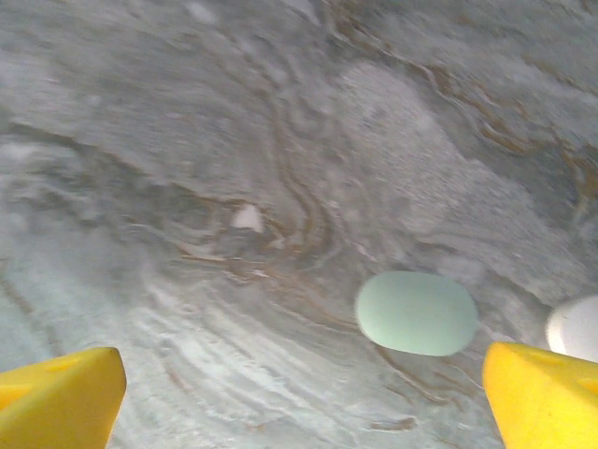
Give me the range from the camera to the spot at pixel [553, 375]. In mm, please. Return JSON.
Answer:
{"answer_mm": 72}
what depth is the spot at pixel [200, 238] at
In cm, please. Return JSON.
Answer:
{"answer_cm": 25.0}
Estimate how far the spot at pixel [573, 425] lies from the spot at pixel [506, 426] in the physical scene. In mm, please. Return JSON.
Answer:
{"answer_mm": 24}
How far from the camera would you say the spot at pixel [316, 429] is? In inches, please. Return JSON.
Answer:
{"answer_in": 8.1}
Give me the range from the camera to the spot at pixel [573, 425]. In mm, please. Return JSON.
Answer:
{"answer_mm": 65}
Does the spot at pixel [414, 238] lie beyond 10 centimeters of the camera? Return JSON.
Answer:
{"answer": true}
